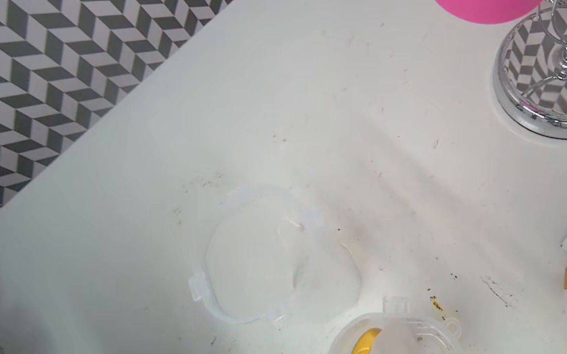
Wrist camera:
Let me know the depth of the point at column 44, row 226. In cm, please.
50.1

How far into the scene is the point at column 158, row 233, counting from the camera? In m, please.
0.433

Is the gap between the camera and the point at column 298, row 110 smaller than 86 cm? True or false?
true

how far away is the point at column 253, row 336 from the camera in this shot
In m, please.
0.339

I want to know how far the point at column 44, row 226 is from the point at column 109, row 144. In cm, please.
11.6

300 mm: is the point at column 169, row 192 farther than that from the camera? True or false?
true

